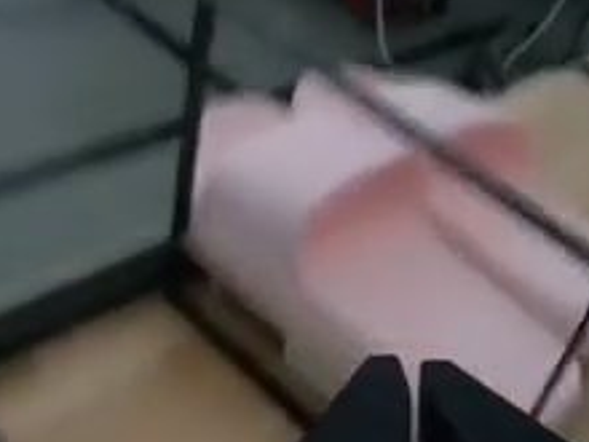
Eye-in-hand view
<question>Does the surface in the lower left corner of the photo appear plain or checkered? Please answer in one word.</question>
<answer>Plain</answer>
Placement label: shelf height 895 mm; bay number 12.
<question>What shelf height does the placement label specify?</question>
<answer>The label specifies a shelf height of 895 mm.</answer>
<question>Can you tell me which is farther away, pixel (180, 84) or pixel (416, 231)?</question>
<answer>Pixel (180, 84) is more distant.</answer>
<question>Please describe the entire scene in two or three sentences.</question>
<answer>Pale pink slide-style footwear lies among thin dark bars and greyish panels, and a light brown surface is visible at the lower left. Dark gripper tips enter from the bottom edge, and a red object and pale cords appear near the top. The image is noticeably blurred.</answer>
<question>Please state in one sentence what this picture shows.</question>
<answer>The picture shows pale pink slide-style footwear beside a dark-framed structure, with the dark tips of a gripper at the bottom edge.</answer>
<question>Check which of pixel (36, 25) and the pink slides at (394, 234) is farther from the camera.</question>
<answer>I think pixel (36, 25).</answer>
